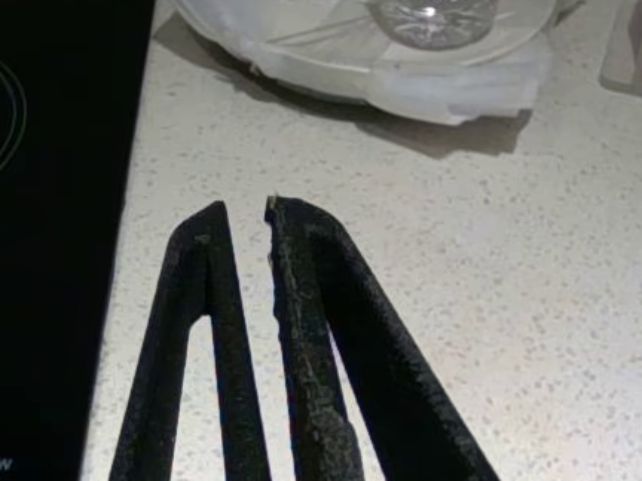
Looking at this photo, what's the depth of pixel (x=543, y=374)?

42.0 centimeters

Depth reading at pixel (x=485, y=394)?

40.9 centimeters

Which object lies further away from the lens, pixel (x=608, y=55) or pixel (x=528, y=377)?

pixel (x=608, y=55)

What's the spatial distance between pixel (x=219, y=144) and pixel (x=608, y=55)?

23.8 centimeters

Distance of pixel (x=85, y=25) from the lens?

57.8 centimeters

